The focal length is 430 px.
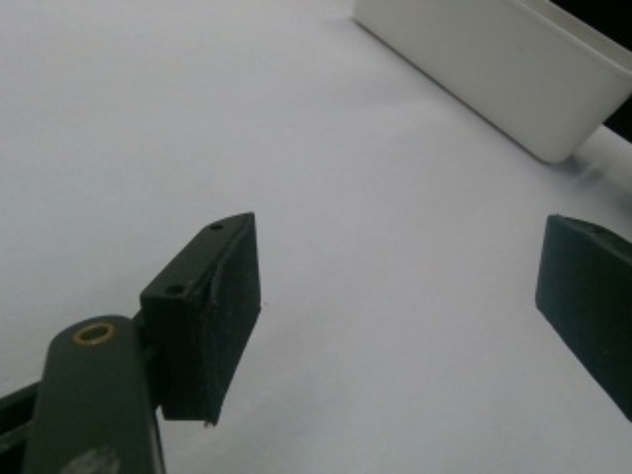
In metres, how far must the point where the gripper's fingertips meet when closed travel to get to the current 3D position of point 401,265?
0.12

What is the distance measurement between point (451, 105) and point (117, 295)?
32.4 centimetres

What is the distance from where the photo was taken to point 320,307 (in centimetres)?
18.9

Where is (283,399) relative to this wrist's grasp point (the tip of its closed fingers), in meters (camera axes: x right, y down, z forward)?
(-0.032, 0.057, 0.046)

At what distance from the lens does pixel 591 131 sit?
0.34m

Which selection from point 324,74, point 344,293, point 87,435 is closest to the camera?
point 87,435

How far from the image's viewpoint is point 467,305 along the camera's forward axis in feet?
0.71

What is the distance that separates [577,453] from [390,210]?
0.15 meters

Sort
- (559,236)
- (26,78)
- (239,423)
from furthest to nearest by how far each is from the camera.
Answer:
(26,78) > (239,423) > (559,236)

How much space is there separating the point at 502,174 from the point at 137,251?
26.9cm

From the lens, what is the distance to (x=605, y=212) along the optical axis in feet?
1.12

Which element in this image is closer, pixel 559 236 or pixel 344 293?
pixel 559 236

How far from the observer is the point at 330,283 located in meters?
0.20

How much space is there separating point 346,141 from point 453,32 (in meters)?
0.18

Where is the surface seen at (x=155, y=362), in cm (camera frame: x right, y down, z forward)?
(-2.5, 1.9, 6.9)

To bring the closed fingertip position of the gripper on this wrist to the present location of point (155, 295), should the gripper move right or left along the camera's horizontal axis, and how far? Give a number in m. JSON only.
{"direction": "left", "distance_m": 0.045}

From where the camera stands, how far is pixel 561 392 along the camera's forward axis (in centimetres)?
19.8

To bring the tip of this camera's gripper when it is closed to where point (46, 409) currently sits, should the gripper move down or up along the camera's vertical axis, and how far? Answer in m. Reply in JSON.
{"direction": "down", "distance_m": 0.019}

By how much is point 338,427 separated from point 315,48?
315 mm

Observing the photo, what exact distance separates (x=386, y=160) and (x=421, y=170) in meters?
0.03

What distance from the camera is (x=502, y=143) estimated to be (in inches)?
14.31

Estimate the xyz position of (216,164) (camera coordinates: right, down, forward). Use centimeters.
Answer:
(-5.1, -3.8, 23.0)

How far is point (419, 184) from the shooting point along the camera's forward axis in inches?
11.03

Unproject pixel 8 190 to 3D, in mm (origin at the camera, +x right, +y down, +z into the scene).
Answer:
(-121, -18, 181)

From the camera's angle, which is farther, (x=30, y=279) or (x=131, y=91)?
(x=131, y=91)

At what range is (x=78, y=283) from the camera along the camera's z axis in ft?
0.54

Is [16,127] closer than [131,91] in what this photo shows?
Yes
